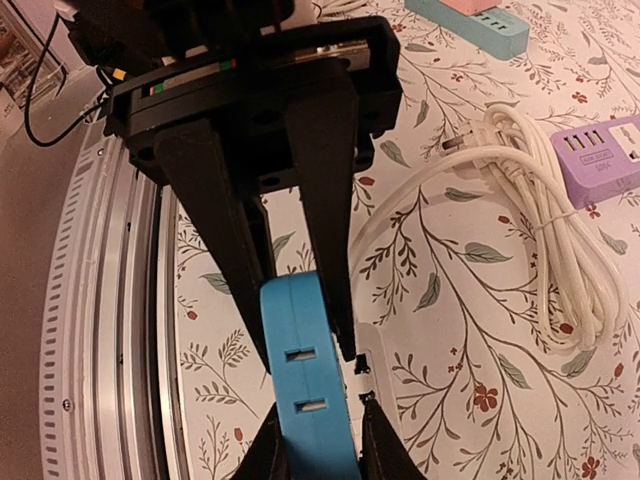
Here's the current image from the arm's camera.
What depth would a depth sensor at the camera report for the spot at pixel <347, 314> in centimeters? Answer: 9.5 centimetres.
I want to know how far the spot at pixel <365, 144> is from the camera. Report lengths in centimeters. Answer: 12.6 centimetres.
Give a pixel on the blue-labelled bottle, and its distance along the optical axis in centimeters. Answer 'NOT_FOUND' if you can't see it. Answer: NOT_FOUND
